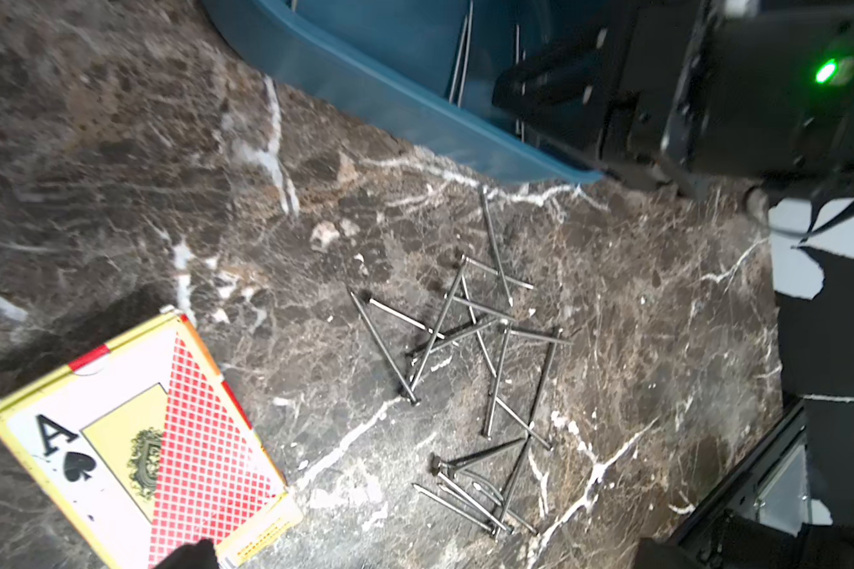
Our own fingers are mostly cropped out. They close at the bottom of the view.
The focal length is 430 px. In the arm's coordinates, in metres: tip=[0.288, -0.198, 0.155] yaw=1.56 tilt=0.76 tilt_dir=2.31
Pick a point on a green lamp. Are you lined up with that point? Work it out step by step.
Green lamp: at (825, 71)
Spot straight below the gripper: (261, 434)
Gap right in the image ≈ 0.139 m
Gap up in the image ≈ 0.130 m
Image right, in the arm's axes = (cos(yaw), sin(yaw)) = (cos(1.56), sin(1.56)) = (0.011, 1.000)
Image up, in the arm's axes = (-sin(yaw), cos(yaw)) = (-1.000, 0.011)
Move = gap right · image right + gap up · image up = 0.139 · (0.011, 1.000) + 0.130 · (-1.000, 0.011) = (-0.128, 0.140) m
Target = tip + move = (0.288, -0.198) + (-0.128, 0.140) = (0.160, -0.058) m
Length of the move = √((-0.128)² + 0.140²) = 0.190 m
Lined up (within 0.02 m)? 0.190 ≥ 0.02, so no
